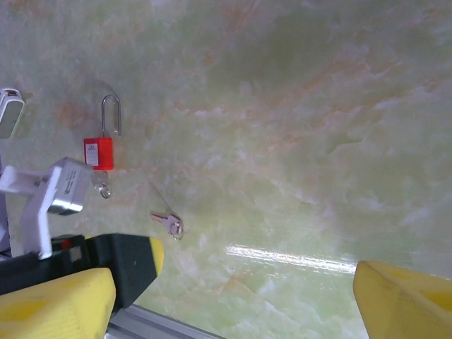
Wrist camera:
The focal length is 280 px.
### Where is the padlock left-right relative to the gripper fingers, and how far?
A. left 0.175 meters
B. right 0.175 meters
A. left 0.175 meters

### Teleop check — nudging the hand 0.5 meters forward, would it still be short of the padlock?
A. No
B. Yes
A. No

